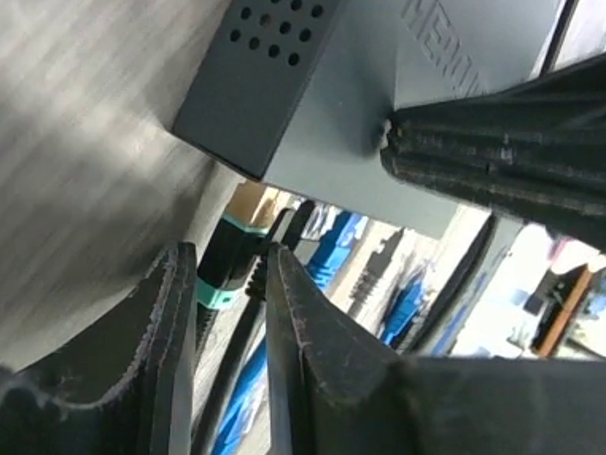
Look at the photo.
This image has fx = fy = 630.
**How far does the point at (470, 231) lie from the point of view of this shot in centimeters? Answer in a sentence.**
It's 44.0 centimetres away.

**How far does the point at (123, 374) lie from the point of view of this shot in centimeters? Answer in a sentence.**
It's 7.4 centimetres away.

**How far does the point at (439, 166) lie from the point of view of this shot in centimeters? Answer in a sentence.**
It's 14.8 centimetres away.

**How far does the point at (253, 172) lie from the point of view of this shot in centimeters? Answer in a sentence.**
It's 11.9 centimetres away.

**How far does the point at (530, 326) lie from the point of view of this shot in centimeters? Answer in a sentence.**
It's 102.2 centimetres away.

